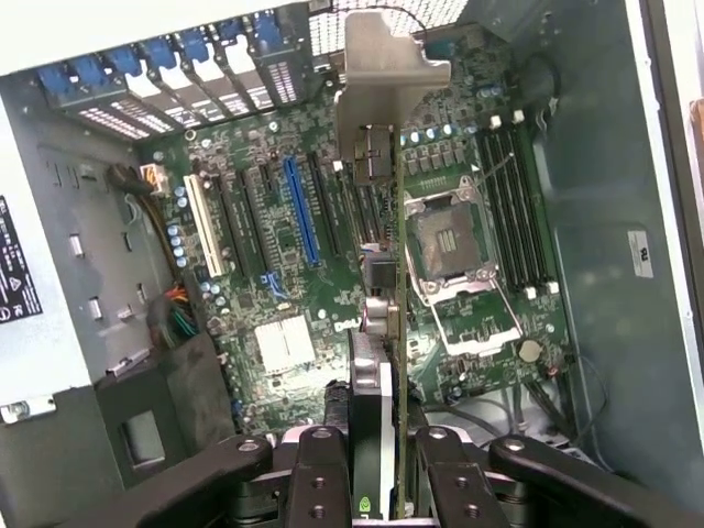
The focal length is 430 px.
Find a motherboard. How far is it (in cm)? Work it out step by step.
Position in the image: (272, 226)
Opposite edges: (194, 304), (539, 190)
Span in pixels = √((539 − 194)² + (304 − 190)²) = 363 px
True span ≈ 31.2 cm
Distance from the camera = focal length × true span / span in pixels = 430 × 31.2 / 363 = 37.0 cm
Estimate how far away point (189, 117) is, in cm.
33.3
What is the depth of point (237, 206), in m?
0.368
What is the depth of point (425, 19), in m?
0.305
